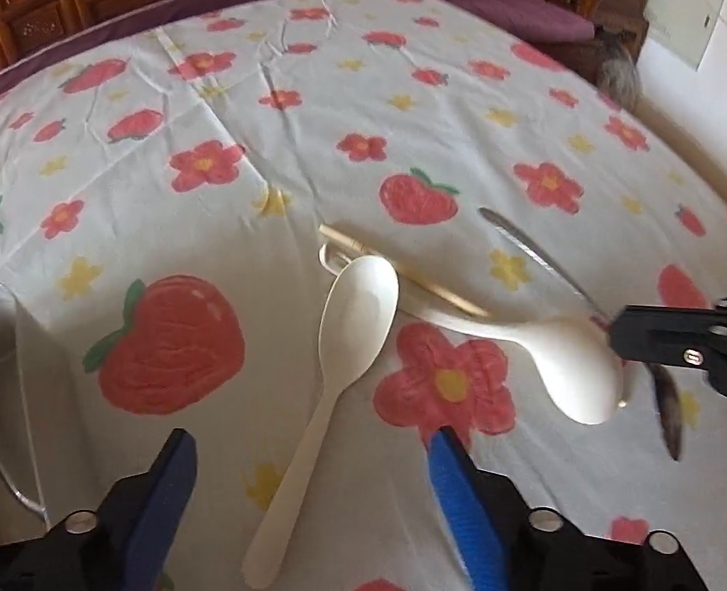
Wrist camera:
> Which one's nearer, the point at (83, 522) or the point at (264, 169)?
The point at (83, 522)
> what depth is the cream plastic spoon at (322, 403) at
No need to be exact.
About 187 mm
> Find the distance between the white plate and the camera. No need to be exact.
This image doesn't seem to have a white plate in it.
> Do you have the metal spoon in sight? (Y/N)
Y
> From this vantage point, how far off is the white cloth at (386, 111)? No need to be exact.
About 328 mm
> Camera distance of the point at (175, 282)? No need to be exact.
About 221 mm
